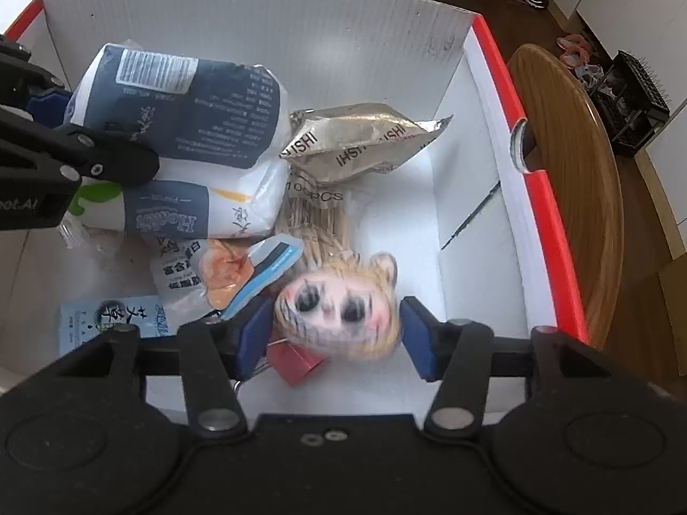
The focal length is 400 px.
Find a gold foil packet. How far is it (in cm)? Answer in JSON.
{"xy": [362, 144], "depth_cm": 19.7}
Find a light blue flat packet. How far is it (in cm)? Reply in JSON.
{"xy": [101, 319], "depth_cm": 15.9}
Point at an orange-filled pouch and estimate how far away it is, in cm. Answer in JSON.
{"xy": [227, 274], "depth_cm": 18.1}
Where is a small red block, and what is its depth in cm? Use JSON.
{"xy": [295, 363], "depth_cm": 17.9}
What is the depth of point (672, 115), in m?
1.245
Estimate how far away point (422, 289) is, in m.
0.231
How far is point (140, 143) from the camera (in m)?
0.149
